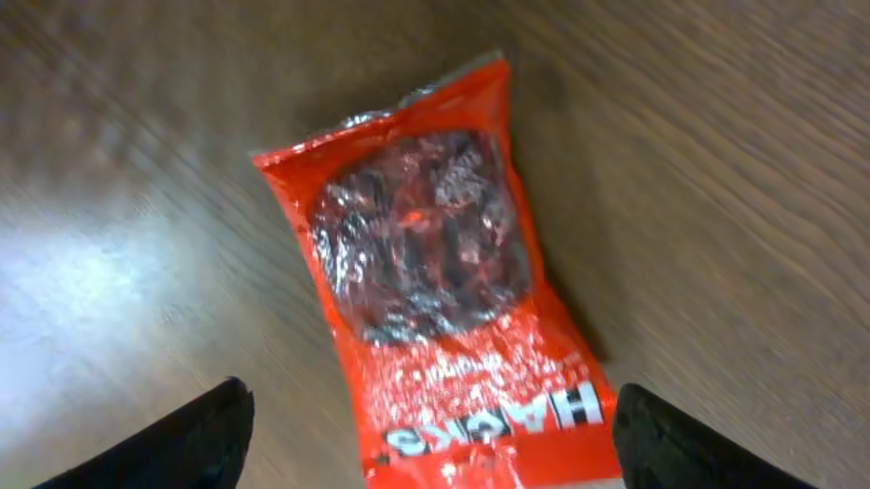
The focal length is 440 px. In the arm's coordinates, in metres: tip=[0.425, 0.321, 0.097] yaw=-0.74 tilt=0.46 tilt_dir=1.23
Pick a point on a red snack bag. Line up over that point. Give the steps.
Red snack bag: at (484, 400)
Spot straight below the gripper: (469, 333)
Offset right in the image ≈ 0.006 m
Offset up in the image ≈ -0.027 m
Image right, in the arm's axes = (cos(yaw), sin(yaw)) = (cos(-0.74), sin(-0.74)) = (0.738, -0.674)
Image up, in the arm's axes = (-sin(yaw), cos(yaw)) = (0.674, 0.738)
Move = offset right × image right + offset up × image up = 0.006 × (0.738, -0.674) + (-0.027) × (0.674, 0.738) = (-0.014, -0.024) m
Target = tip + move = (0.425, 0.321) + (-0.014, -0.024) = (0.411, 0.297) m
Length of the move = √((-0.014)² + (-0.024)²) = 0.028 m
Lined up to begin with (within 0.02 m)? 0.028 ≥ 0.02, so no
